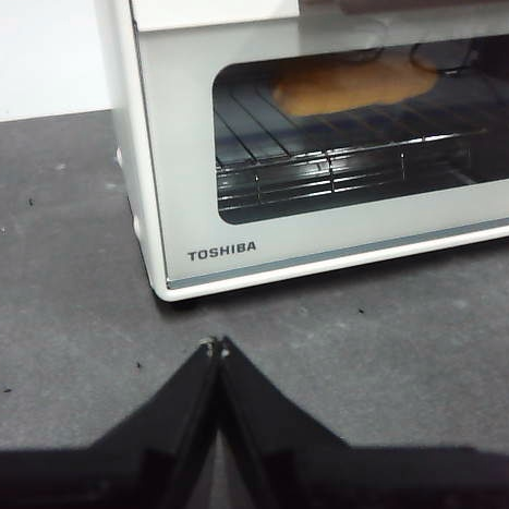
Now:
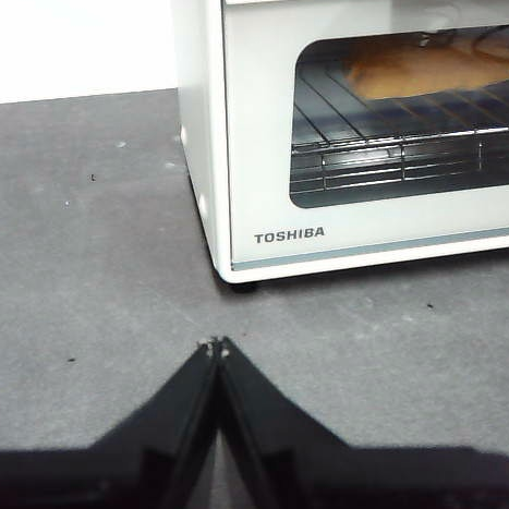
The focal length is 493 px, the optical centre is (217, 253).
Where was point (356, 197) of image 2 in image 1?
[286, 211]
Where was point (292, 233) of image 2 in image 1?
[225, 249]
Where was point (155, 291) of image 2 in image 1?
[94, 314]
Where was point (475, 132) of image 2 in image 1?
[394, 144]
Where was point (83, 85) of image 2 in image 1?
[21, 108]
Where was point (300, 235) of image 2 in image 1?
[232, 251]
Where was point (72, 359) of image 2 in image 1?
[8, 389]
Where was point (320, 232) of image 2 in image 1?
[252, 246]
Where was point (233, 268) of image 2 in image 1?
[169, 287]
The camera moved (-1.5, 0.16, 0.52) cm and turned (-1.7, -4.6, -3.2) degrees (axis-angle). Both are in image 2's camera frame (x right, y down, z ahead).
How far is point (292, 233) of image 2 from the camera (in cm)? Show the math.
Match in image 1: (225, 249)
Lens distortion: small
With the camera's turn undone = (225, 249) rotated by (1.7, 4.6, 3.2) degrees = (265, 236)
Parallax in x = 265 - 292 = -27 px
Pixels from centre = 265 - 217 = 48 px
Depth = (focal length · move right - pixels from centre · move ahead) / parallax = (493 · (-1.5) - 48 · 0.52) / (-27) = (-739.5 - 24.96) / (-27) = -764.46 / (-27) = 28.3 cm
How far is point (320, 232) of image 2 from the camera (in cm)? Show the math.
Match in image 1: (252, 246)
Lens distortion: small
With the camera's turn undone = (252, 246) rotated by (1.7, 4.6, 3.2) degrees = (293, 234)
Parallax in x = 293 - 320 = -27 px
Pixels from centre = 293 - 217 = 76 px
Depth = (focal length · move right - pixels from centre · move ahead) / parallax = (493 · (-1.5) - 76 · 0.52) / (-27) = (-739.5 - 39.52) / (-27) = -779.02 / (-27) = 28.9 cm
